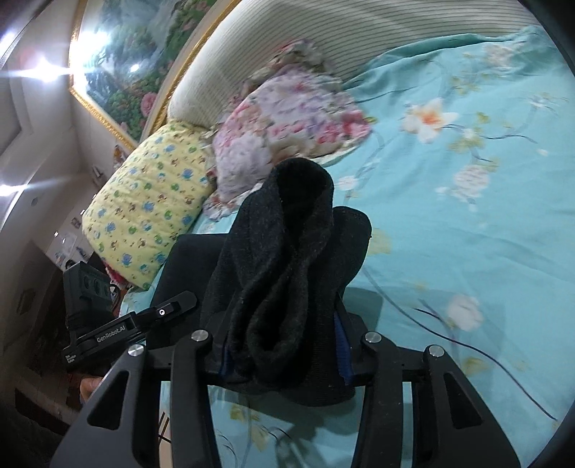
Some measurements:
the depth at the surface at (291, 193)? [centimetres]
roughly 11.3 cm
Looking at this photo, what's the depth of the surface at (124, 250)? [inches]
roughly 19.7 in
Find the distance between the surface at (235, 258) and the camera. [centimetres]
roughly 12.0 cm
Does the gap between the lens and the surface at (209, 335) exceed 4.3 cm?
yes
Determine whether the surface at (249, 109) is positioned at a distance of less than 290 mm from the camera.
no
